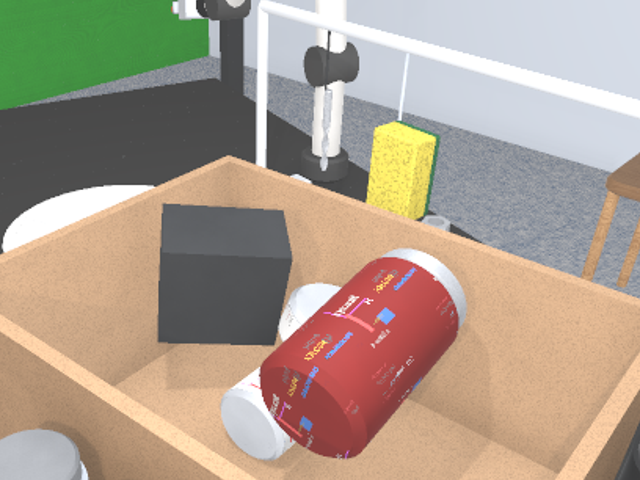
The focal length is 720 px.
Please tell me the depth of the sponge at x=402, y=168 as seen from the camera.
0.740 m

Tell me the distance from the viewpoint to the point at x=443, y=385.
0.615 m

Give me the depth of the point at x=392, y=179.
0.754 m

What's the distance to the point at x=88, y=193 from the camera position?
0.944 m

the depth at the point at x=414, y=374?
0.466 m

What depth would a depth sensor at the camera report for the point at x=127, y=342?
0.630 m

